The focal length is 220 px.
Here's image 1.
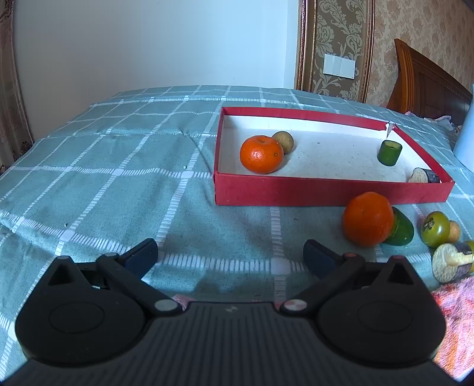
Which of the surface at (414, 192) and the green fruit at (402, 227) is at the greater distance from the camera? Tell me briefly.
That would be the surface at (414, 192).

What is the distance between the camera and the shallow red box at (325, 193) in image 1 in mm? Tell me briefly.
The depth is 178 mm.

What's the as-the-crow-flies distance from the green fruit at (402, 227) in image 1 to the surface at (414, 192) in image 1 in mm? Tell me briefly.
I'd say 73 mm.

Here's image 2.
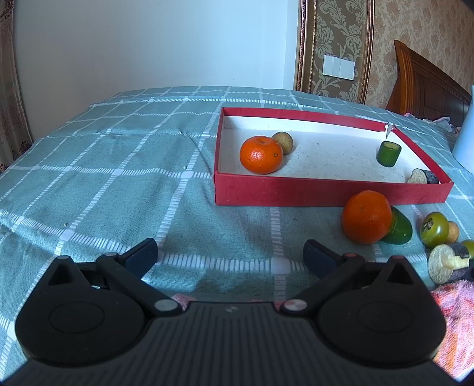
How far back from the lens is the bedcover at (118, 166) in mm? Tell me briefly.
About 245 mm from the camera.

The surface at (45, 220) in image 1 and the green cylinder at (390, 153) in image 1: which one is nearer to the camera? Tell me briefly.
The closer one is the surface at (45, 220) in image 1.

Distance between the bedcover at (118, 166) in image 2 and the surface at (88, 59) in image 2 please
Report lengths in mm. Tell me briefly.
Estimated: 755 mm.

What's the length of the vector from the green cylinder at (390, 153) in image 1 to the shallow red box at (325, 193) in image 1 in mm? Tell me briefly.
approx 164 mm

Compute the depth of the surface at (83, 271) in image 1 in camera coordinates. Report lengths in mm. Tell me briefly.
79 mm.

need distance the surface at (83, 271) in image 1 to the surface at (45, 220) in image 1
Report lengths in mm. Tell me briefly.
roughly 148 mm

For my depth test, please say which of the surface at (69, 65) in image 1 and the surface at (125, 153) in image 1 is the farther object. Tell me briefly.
The surface at (69, 65) in image 1 is farther.

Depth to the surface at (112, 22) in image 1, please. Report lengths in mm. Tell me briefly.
About 576 mm from the camera.

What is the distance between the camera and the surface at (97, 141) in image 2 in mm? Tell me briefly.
Somewhere near 301 mm.

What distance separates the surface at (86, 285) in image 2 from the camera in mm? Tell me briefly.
Somewhere near 61 mm.

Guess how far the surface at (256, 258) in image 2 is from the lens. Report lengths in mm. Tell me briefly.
Depth: 147 mm.

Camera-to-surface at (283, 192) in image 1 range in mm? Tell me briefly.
Depth: 179 mm.

